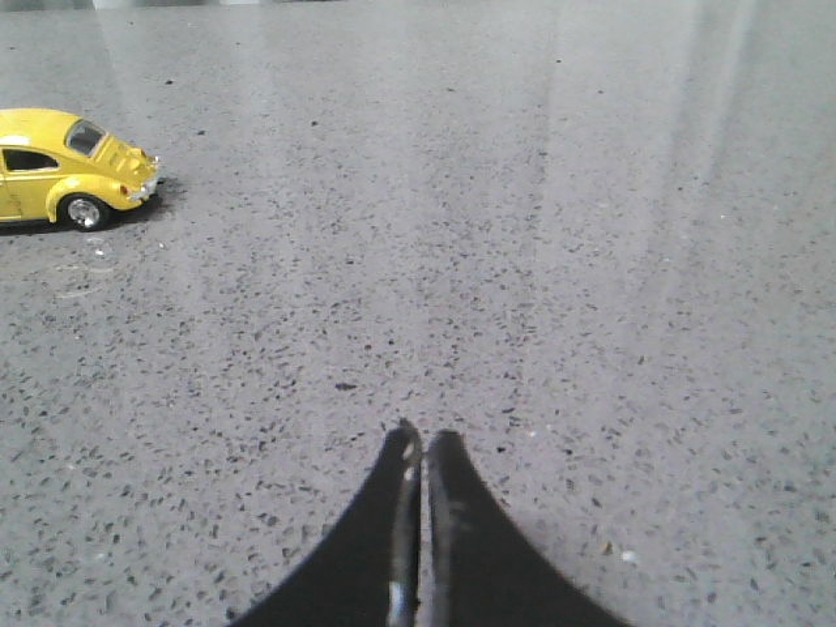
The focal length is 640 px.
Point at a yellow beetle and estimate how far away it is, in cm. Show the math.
Position in the image: (65, 170)
Endpoints: (79, 116), (79, 227)
Span in pixels = 227 - 116 = 111 px
True span ≈ 4.7 cm
Depth = focal length × true span / span in pixels = 640 × 4.7 / 111 = 27.1 cm
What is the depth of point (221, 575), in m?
0.144
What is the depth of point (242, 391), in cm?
19.0
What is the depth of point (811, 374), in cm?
19.1
